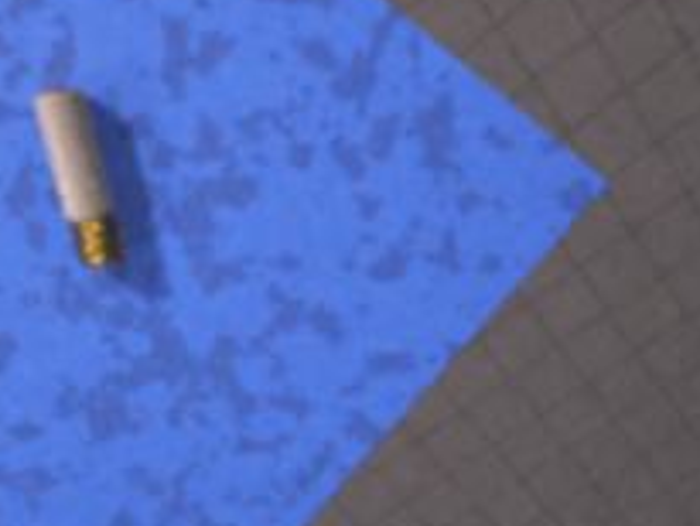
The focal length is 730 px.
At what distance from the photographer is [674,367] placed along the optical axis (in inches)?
10.30

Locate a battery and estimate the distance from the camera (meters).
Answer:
[80, 175], 0.206 meters

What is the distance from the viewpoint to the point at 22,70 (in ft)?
0.686

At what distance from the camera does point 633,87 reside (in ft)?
0.751

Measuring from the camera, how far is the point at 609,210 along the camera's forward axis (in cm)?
24.0
